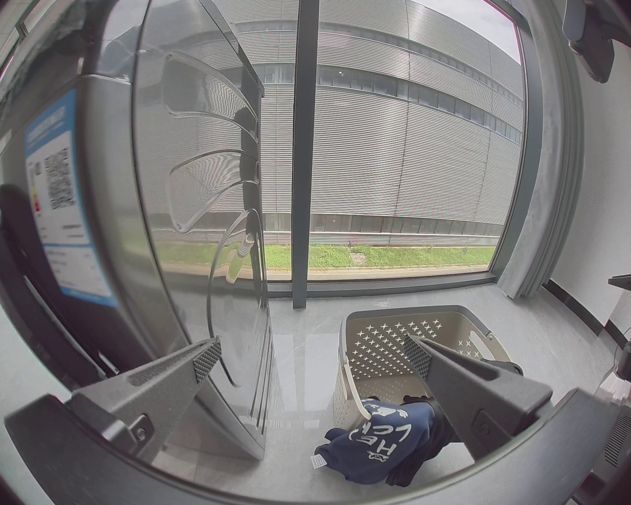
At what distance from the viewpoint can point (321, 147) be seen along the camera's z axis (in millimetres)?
760

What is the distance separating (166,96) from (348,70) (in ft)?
2.897

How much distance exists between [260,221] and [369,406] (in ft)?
1.364

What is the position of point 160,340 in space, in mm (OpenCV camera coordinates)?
(-100, 59, 97)

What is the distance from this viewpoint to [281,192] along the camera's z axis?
2.576ft

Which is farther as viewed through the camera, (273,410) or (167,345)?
(273,410)

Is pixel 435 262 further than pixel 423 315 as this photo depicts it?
Yes

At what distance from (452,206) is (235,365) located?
1221 millimetres

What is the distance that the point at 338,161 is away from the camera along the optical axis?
79.4 centimetres

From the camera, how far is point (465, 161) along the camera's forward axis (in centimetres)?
83.0

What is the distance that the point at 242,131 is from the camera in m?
0.243

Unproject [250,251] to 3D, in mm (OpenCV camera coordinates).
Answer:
(-118, -2, 339)

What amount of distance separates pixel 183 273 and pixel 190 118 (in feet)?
0.397

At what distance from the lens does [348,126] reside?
726 mm

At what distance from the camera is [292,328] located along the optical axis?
817 millimetres

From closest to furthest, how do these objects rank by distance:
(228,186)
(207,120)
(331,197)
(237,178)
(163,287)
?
(163,287) < (207,120) < (228,186) < (237,178) < (331,197)

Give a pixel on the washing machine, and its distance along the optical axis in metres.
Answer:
[175,204], 0.113 metres

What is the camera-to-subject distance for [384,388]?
1.844 feet
